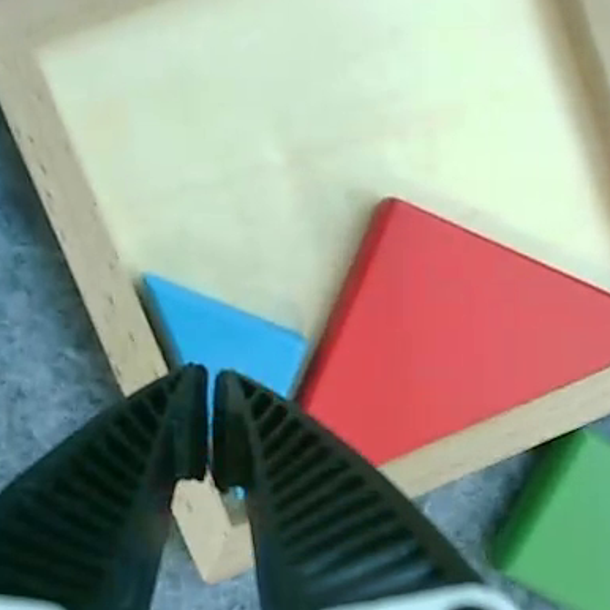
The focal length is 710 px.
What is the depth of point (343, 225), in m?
0.147
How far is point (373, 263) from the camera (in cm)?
14.0
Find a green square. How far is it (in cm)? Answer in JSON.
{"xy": [599, 525], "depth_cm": 14.9}
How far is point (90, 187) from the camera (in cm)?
13.5
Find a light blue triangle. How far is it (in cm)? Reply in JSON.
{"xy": [223, 332], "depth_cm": 14.0}
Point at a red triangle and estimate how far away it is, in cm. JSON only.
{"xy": [457, 324], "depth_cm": 14.2}
